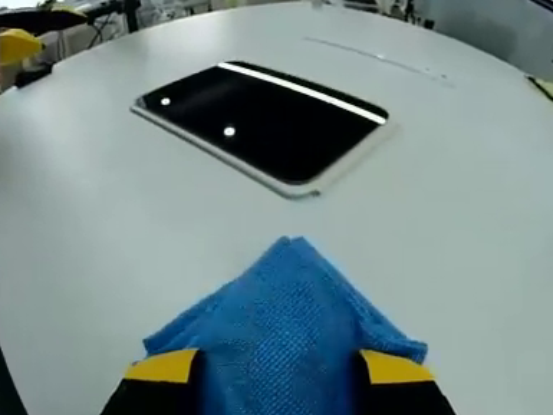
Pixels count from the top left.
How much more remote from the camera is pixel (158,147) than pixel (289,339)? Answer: ~13.7 cm
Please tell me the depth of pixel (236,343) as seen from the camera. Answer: ~10.1 cm
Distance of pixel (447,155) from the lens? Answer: ~24.3 cm
